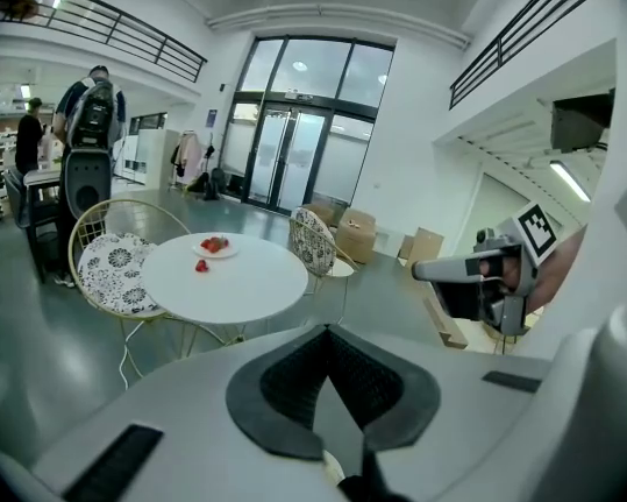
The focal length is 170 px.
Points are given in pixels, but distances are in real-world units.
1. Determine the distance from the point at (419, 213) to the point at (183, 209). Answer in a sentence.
The actual distance between the point at (419, 213) and the point at (183, 209) is close to 4.51 m.
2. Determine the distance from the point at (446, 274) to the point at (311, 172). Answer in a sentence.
The actual distance between the point at (446, 274) and the point at (311, 172) is close to 3.85 m.
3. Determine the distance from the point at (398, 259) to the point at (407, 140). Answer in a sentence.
The actual distance between the point at (398, 259) and the point at (407, 140) is close to 2.36 m.
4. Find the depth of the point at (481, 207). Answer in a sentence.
Seen from the camera, the point at (481, 207) lies at a depth of 2.71 m.
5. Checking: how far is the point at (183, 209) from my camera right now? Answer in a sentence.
From where the picture was taken, the point at (183, 209) is about 2.81 m away.
